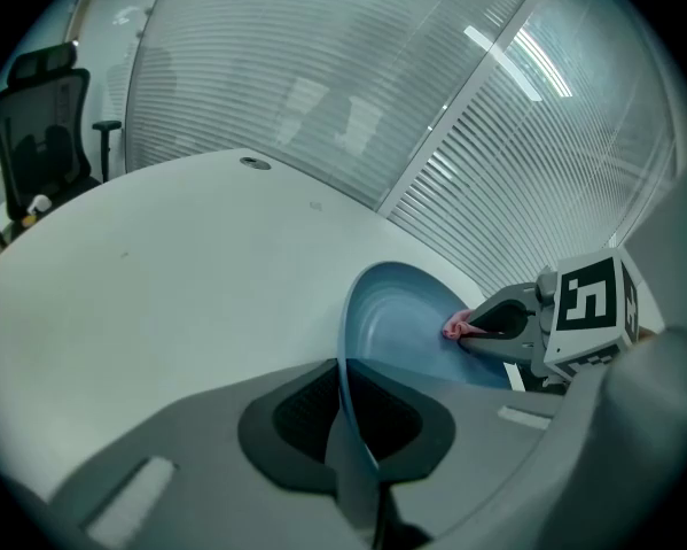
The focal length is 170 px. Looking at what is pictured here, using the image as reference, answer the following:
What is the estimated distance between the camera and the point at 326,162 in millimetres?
393

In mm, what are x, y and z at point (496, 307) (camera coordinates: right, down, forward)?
(183, 38, 166)

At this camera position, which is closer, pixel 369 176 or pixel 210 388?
pixel 210 388

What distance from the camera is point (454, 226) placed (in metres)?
0.441

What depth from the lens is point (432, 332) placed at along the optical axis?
190mm

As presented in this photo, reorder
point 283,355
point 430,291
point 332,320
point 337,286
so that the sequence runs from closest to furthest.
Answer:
point 283,355, point 332,320, point 337,286, point 430,291

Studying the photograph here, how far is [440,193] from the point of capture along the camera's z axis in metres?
0.394

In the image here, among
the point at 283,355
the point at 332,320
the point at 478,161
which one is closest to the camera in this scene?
the point at 283,355

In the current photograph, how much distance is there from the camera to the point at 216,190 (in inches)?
7.36

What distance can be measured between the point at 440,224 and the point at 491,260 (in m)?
0.248

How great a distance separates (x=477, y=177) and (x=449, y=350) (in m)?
0.444

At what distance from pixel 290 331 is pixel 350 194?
1.344ft

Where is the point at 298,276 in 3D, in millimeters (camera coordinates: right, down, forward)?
(-43, 1, 163)

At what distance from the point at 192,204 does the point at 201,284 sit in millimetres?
114

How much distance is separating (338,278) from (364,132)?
37.3cm

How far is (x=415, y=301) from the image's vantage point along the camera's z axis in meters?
0.203

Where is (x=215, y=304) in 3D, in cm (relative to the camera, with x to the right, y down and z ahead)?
(-9.0, 2.1, 10.5)

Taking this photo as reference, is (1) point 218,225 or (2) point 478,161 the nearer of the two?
(1) point 218,225

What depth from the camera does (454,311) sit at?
8.60 inches

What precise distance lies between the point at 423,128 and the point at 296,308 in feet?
1.530

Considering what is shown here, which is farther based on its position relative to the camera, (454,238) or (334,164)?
(454,238)

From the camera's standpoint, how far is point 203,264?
0.387 ft

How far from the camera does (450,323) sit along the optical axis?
199mm
